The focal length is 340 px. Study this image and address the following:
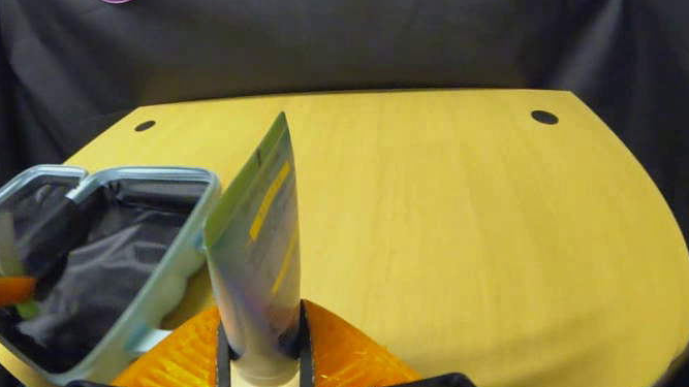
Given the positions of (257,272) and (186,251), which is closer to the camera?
(257,272)

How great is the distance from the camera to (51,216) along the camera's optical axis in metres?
0.308

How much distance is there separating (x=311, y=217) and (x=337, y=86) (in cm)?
40.0

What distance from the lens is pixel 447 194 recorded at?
0.419 m

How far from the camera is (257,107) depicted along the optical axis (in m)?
0.651

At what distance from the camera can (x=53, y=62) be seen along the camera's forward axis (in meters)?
0.510

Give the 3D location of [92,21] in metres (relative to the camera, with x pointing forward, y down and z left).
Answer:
(0.482, -0.444, 0.545)

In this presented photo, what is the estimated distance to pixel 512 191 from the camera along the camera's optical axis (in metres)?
0.412

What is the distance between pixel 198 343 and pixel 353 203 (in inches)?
12.86

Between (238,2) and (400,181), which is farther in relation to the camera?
(238,2)

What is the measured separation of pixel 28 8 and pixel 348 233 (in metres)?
0.928

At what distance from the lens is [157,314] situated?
0.244m

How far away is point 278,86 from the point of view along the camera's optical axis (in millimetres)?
674

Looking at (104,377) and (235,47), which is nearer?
(104,377)

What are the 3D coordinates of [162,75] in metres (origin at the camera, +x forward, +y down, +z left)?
(0.637, -0.313, 0.414)

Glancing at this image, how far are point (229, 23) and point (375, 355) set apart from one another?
698mm

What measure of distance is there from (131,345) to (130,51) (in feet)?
2.326

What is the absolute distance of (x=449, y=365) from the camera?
247mm

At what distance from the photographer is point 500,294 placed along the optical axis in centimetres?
29.8

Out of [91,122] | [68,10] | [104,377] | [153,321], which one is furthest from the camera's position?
[91,122]

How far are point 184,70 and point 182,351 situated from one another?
0.730m

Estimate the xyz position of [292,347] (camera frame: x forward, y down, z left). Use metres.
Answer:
(0.114, 0.067, 0.016)

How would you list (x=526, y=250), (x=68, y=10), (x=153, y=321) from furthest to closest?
(x=68, y=10), (x=526, y=250), (x=153, y=321)
